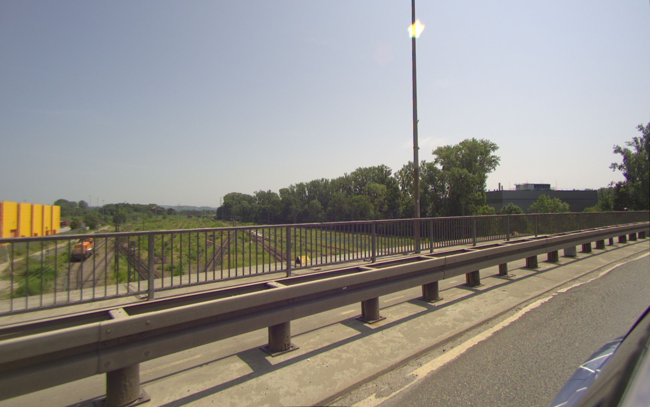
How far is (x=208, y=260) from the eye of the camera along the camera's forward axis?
231 feet

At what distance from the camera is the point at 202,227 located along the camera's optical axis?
17.9 feet

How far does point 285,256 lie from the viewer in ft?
251

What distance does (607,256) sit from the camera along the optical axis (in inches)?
347

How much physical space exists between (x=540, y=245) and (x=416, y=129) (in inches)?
176

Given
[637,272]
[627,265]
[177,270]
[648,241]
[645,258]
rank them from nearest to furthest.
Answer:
1. [637,272]
2. [627,265]
3. [645,258]
4. [648,241]
5. [177,270]

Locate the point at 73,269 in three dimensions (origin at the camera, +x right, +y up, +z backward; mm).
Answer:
(-45634, -12310, -62103)

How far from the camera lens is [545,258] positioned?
832 cm

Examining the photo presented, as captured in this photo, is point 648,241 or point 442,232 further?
point 648,241

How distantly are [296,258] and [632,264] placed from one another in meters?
66.2

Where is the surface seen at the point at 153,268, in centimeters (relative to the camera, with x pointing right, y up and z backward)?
(-3078, -1217, -6202)

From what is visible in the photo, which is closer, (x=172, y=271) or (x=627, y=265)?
(x=627, y=265)

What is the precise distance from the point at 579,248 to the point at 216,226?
935cm

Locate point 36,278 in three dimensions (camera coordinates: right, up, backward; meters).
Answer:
(-36.58, -9.81, -43.29)

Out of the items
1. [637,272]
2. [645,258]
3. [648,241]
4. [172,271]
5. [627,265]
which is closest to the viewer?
[637,272]

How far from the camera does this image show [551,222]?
14939mm

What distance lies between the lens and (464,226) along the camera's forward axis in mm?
10771

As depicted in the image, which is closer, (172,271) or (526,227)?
(526,227)

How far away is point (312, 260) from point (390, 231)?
6106 centimetres

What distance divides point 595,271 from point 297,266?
188ft

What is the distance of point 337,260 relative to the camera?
222 feet

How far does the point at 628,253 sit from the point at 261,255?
66509 mm

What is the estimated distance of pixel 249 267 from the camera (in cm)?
5690
